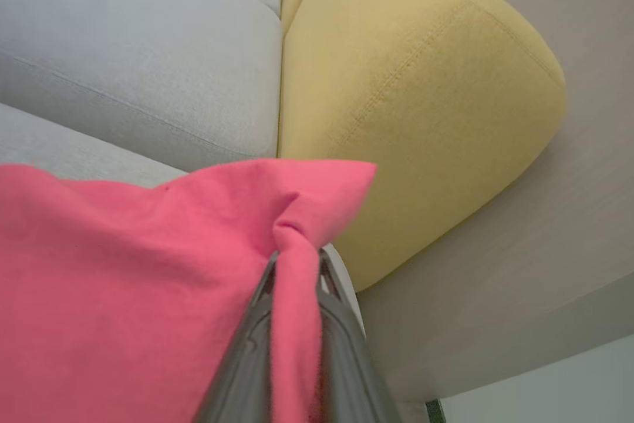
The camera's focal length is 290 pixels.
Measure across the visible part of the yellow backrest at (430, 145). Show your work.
Actual size ≈ 42.6 cm
Edges: (277, 145), (546, 145)
Size in pixels = 546 - 277 = 269 px
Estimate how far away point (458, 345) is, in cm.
49.0
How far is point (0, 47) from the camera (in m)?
0.34
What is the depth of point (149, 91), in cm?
42.2
